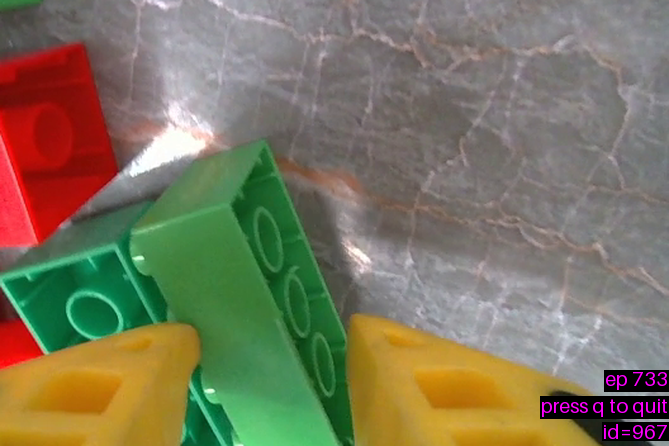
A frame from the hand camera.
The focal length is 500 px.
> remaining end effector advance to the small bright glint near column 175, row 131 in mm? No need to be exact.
32mm
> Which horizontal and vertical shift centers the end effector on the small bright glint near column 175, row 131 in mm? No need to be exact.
left by 21mm, then up by 28mm
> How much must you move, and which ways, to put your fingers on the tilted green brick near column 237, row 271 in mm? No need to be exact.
left by 6mm, then up by 18mm, then back by 3mm
